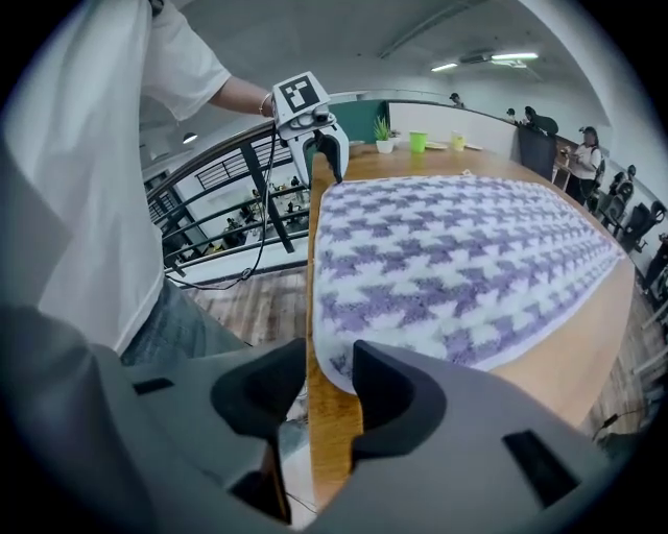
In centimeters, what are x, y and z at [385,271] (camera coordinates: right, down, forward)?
(5.3, 0.9, 15.3)

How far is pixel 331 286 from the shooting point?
155 millimetres

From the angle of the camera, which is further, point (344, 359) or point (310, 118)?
point (310, 118)

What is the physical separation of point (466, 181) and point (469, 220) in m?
0.18

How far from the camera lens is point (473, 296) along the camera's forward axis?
4.48 inches

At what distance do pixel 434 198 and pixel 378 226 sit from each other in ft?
0.43

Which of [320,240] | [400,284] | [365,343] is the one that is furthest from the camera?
[320,240]

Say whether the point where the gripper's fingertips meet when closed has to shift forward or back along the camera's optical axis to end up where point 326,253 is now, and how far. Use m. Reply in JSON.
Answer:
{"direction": "forward", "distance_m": 0.081}

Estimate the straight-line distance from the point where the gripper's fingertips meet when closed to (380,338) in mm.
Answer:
45

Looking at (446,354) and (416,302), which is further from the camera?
(416,302)

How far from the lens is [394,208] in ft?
0.75

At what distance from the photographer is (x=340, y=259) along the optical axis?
0.18 metres

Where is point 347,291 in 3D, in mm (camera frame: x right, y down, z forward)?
(14, 28, 148)

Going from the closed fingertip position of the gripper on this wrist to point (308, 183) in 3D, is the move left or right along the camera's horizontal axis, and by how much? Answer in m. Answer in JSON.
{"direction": "left", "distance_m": 0.037}

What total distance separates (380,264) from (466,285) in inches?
3.47

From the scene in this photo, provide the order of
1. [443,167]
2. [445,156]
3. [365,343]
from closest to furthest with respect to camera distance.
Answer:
[365,343] → [443,167] → [445,156]

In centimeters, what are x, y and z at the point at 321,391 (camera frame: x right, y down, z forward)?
(-0.8, 9.9, 10.0)

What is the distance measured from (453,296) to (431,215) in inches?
5.19

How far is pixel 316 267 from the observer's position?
17.8cm

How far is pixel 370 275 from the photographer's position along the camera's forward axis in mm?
154

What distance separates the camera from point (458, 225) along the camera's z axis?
0.580 feet

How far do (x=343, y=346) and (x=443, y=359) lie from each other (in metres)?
0.08

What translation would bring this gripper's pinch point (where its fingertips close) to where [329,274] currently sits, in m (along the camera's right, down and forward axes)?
(0.004, -0.040, 0.059)

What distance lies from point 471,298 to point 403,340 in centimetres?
7.6

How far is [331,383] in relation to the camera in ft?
0.34

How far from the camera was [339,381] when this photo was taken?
0.10 metres

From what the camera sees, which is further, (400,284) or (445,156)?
(445,156)
